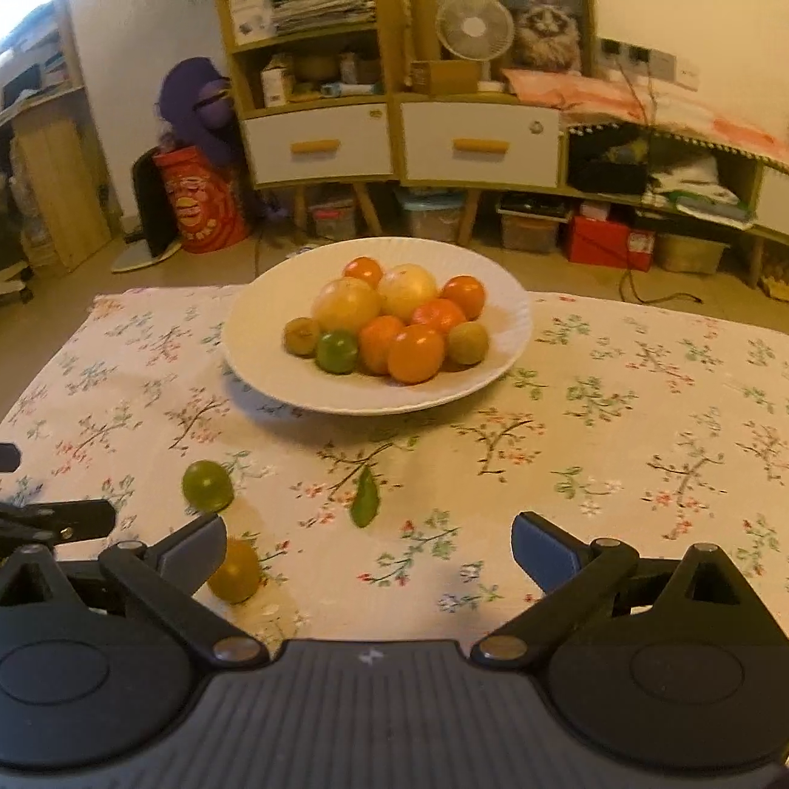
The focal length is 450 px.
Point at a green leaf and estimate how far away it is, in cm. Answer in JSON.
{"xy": [364, 508], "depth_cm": 23.6}
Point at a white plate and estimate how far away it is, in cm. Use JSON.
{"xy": [283, 294], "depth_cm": 34.0}
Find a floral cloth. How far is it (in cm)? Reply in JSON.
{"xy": [664, 431], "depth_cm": 24.2}
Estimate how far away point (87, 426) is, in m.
0.300
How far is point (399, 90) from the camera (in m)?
0.850
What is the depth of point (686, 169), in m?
0.772
